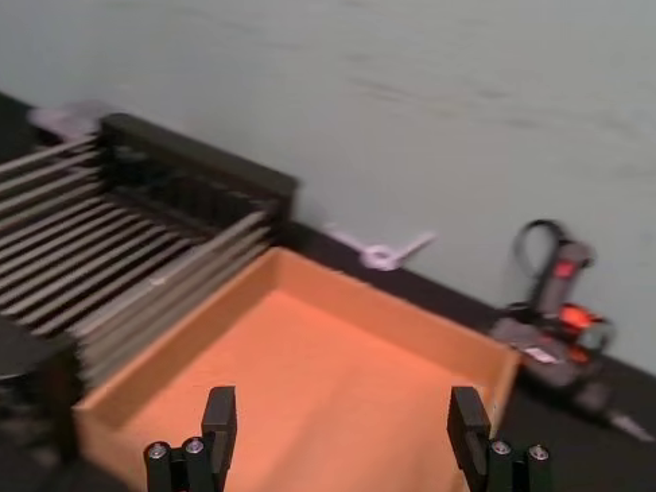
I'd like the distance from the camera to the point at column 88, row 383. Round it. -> 29 cm
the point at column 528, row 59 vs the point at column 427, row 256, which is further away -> the point at column 427, row 256
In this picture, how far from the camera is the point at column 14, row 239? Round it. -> 44 cm
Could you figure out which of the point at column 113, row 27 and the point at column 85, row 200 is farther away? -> the point at column 113, row 27
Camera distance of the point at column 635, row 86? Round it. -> 34 cm
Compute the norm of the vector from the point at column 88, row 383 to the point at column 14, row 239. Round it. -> 22 cm
